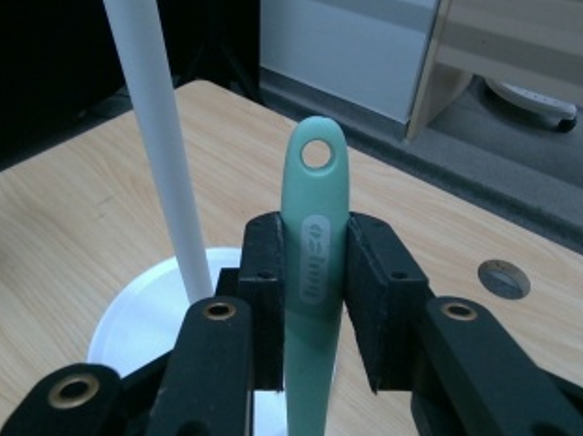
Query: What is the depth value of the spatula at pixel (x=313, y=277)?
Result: About 107 mm
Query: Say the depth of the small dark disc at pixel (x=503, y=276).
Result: About 415 mm
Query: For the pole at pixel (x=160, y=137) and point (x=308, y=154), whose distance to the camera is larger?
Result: Point (x=308, y=154)
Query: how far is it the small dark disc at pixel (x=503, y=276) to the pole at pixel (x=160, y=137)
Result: About 370 mm
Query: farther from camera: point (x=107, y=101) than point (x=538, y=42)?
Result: Yes
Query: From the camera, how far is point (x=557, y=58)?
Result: About 1202 mm
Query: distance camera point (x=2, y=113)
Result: About 1301 mm
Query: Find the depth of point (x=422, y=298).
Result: About 76 mm
